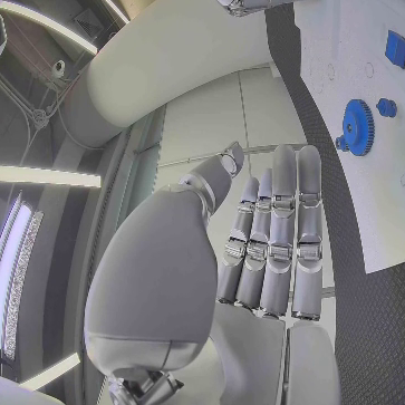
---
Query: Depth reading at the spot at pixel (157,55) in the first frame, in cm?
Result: 98.8 centimetres
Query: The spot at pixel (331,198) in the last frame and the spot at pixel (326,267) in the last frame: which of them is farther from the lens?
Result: the spot at pixel (326,267) in the last frame
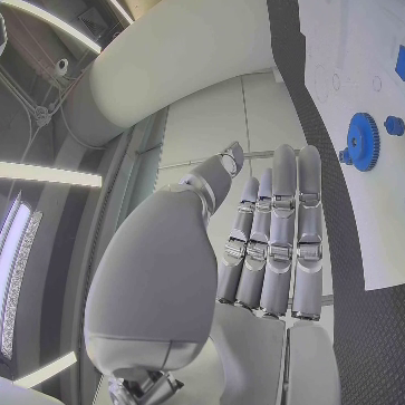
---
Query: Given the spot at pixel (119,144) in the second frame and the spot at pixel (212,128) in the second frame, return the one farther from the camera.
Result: the spot at pixel (119,144) in the second frame
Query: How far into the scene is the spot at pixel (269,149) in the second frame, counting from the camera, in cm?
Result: 108.6 centimetres
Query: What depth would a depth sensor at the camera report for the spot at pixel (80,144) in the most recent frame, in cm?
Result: 161.8 centimetres
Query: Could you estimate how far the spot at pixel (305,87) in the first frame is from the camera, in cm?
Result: 29.5 centimetres
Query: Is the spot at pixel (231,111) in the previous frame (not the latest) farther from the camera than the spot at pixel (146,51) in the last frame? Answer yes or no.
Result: yes
